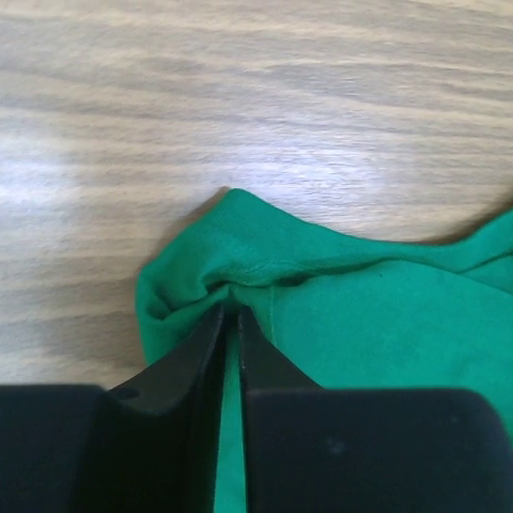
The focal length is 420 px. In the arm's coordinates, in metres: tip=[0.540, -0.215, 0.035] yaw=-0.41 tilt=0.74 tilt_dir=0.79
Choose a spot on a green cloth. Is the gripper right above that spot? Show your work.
Green cloth: pixel (482, 312)
Where the gripper would land: (222, 305)
Offset right in the picture ≈ 0.117 m
Offset up in the picture ≈ -0.013 m
Picture right, in the arm's axes = (cos(yaw), sin(yaw)) = (cos(-0.41), sin(-0.41)) = (0.917, -0.399)
Picture up, in the arm's axes = (-sin(yaw), cos(yaw)) = (0.399, 0.917)
Move = offset right * picture right + offset up * picture up = 0.117 * (0.917, -0.399) + (-0.013) * (0.399, 0.917) = (0.102, -0.059) m
Goal = tip + move = (0.540, -0.215) + (0.102, -0.059) = (0.642, -0.274) m
Length of the move = sqrt(0.102^2 + (-0.059)^2) = 0.118 m
Lined up (within 0.02 m)? 0.118 >= 0.02, so no
